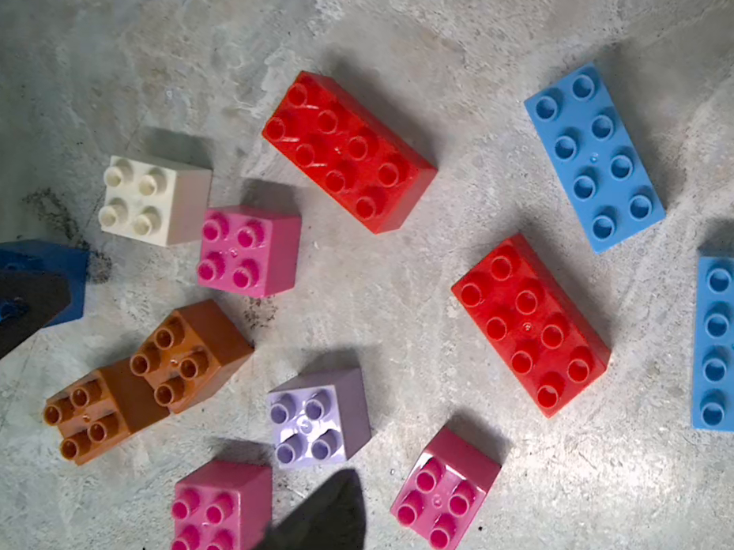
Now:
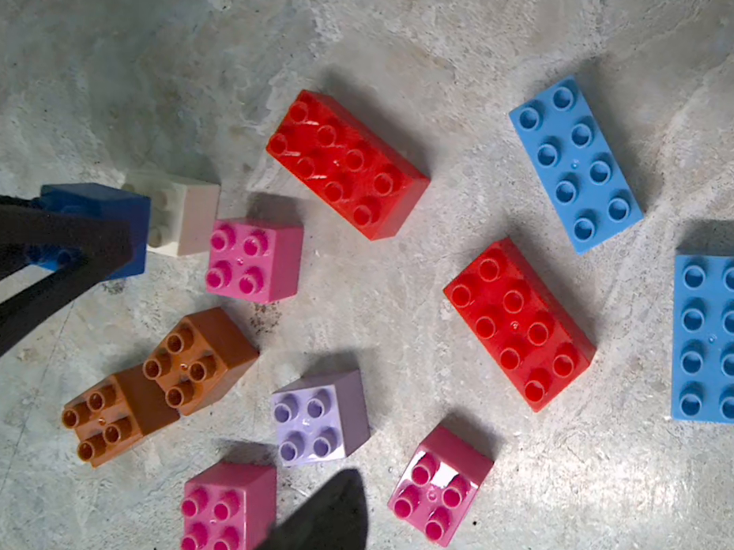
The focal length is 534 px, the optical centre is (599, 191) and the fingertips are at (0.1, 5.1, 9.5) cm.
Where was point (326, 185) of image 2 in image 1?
[327, 174]
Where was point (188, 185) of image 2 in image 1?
[178, 170]
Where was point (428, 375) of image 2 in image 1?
[433, 375]
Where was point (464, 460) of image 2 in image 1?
[471, 464]
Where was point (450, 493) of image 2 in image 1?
[457, 500]
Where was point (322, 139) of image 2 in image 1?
[322, 124]
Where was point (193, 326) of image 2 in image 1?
[183, 320]
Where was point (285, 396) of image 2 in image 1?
[282, 395]
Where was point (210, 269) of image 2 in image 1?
[202, 260]
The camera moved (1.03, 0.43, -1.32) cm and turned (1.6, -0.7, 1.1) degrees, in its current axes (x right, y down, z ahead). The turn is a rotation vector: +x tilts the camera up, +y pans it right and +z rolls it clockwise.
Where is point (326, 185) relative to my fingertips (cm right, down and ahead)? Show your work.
In image 1: (327, 174)
Lens distortion: small
Corrected for the turn = (327, 174) rotated by (-1.6, 0.7, -1.1) degrees = (335, 194)
Disparity in x = 335 - 326 = 9 px, too small to triangulate
Estimated depth ≈ 22.7 cm
Right of the camera = (x - centre x) * depth / focal length = (326 - 599) * 22.7 / 534 = -11.6 cm
Down from the camera = (y - centre y) * depth / focal length = (185 - 191) * 22.7 / 534 = -0.3 cm
Offset = (right, down, depth) - fingertips = (-11.6, -0.3, 22.7) - (0.1, 5.1, 9.5) = (-11.7, -5.4, 13.2) cm
Would the fingertips close on that exact spot? no
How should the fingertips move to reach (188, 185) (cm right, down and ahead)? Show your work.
In image 1: (178, 170)
Lens distortion: small
Corrected for the turn = (178, 170) rotated by (-1.6, 0.7, -1.1) degrees = (189, 193)
Disparity in y = 193 - 185 = 8 px, too small to triangulate
Estimated depth ≈ 24.0 cm
Right of the camera = (x - centre x) * depth / focal length = (188 - 599) * 24.0 / 534 = -18.5 cm
Down from the camera = (y - centre y) * depth / focal length = (185 - 191) * 24.0 / 534 = -0.3 cm
Offset = (right, down, depth) - fingertips = (-18.5, -0.3, 24.0) - (0.1, 5.1, 9.5) = (-18.6, -5.4, 14.5) cm
Would the fingertips close on that exact spot? no
